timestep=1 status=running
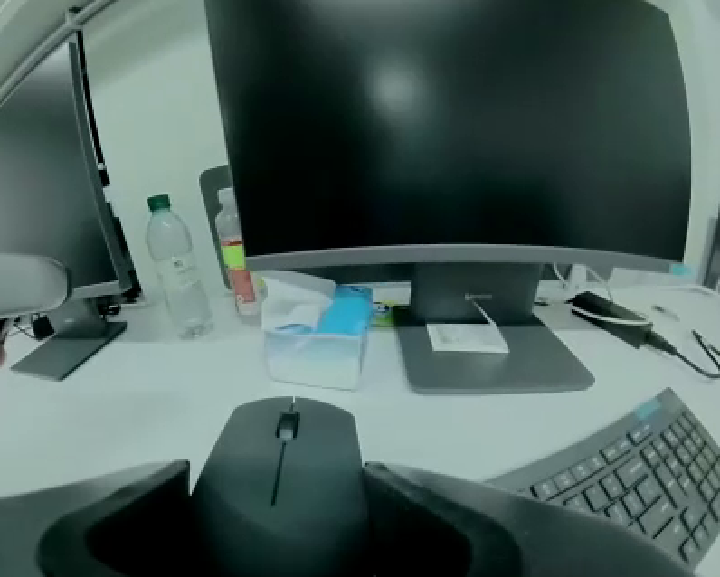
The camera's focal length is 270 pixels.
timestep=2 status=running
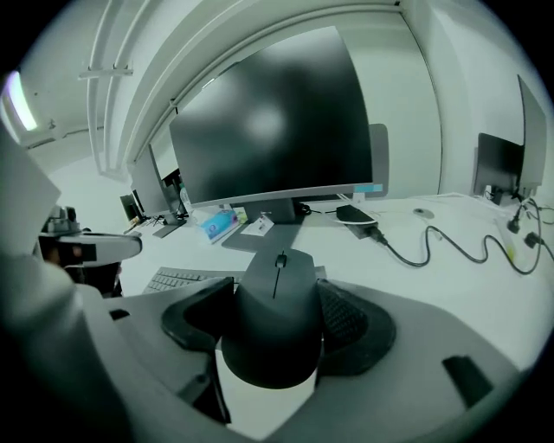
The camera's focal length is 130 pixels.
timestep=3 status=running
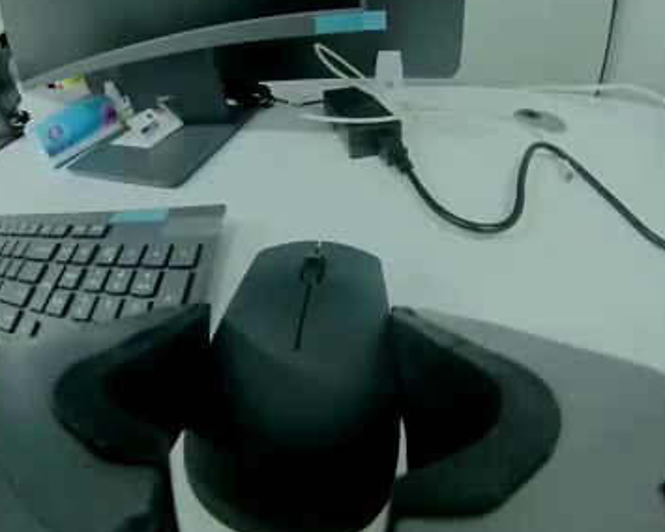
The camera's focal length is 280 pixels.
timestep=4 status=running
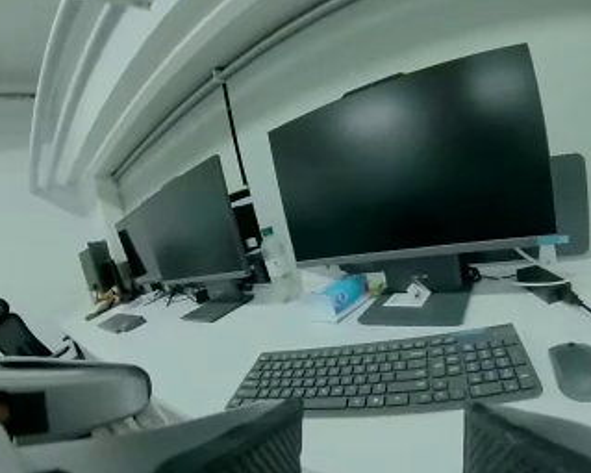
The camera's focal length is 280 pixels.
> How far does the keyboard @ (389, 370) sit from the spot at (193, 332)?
643 mm
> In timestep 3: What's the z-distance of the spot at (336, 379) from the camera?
80 mm
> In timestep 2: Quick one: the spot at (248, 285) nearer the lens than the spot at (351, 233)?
yes
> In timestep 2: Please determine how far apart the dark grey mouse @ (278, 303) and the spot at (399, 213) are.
427 mm
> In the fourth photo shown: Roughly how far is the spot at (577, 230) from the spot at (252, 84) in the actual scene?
1382 mm
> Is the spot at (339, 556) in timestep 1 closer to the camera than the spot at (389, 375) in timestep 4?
yes
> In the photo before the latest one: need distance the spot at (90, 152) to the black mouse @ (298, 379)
415 mm
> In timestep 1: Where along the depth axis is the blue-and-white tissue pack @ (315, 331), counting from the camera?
252 mm
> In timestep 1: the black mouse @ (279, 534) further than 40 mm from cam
yes
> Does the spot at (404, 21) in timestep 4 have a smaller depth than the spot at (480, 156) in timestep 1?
no
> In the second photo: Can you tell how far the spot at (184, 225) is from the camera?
661 mm
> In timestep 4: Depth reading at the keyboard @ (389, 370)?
324 mm
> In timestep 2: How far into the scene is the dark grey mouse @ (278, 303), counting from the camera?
72 mm
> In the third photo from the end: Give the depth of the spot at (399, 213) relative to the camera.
299 mm
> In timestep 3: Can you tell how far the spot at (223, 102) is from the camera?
285 mm
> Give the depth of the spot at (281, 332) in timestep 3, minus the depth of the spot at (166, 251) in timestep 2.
-336 mm
